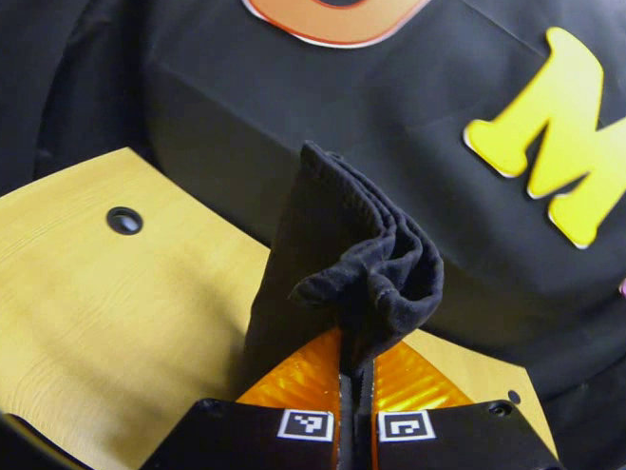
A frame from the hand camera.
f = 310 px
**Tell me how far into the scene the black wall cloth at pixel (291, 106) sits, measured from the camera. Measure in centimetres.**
approx. 35.6 cm

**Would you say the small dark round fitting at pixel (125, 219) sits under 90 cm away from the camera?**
yes

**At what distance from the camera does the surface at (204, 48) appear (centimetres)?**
approx. 32.5 cm

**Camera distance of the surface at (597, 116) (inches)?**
approx. 10.3 in

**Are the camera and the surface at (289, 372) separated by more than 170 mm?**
no

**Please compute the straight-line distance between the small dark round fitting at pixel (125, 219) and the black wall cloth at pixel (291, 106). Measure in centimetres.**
approx. 30.6 cm

